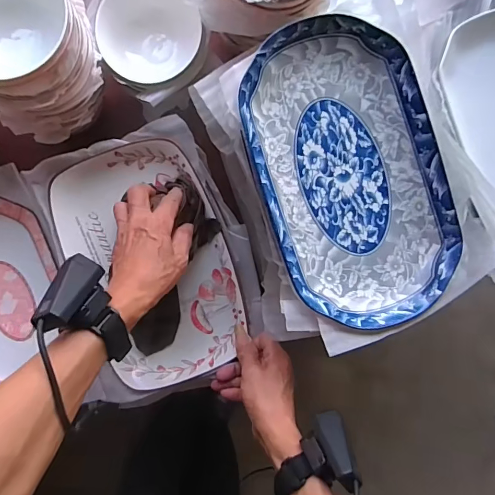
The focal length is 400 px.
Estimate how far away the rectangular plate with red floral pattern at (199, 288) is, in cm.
51.5
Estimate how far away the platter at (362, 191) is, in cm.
42.6
